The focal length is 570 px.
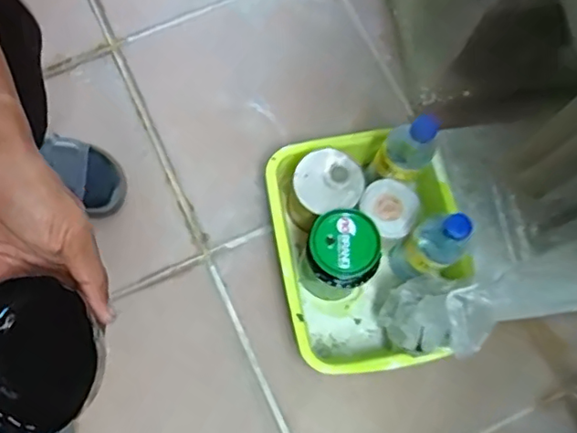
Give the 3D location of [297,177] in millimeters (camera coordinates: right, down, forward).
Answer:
(12, -54, 794)

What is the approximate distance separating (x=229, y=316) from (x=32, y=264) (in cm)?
52.2

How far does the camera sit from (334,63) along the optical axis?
96.8 centimetres

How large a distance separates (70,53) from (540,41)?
2.612ft

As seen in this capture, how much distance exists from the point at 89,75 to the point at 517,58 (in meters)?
0.722

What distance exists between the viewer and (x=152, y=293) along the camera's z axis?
2.845 ft

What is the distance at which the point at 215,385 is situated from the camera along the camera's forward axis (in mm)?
844

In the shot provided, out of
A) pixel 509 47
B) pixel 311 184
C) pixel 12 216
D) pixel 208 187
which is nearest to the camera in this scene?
pixel 12 216

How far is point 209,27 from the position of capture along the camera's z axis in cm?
97.3

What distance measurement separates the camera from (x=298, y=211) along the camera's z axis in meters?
0.878

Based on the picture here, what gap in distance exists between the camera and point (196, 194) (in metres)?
0.901

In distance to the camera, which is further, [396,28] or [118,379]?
[396,28]

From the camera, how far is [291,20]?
985 millimetres

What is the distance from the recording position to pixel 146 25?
972 millimetres

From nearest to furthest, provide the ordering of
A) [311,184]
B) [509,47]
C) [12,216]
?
[12,216] → [311,184] → [509,47]

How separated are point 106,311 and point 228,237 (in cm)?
54.0

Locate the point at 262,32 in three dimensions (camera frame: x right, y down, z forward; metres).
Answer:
(-0.045, -0.313, 0.975)

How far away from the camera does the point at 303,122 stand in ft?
3.038

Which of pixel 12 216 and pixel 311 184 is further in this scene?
pixel 311 184

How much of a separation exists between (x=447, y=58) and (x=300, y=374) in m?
0.555

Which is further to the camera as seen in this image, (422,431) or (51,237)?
(422,431)

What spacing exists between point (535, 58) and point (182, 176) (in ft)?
2.036

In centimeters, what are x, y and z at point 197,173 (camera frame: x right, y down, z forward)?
(-14.6, -7.0, 91.3)
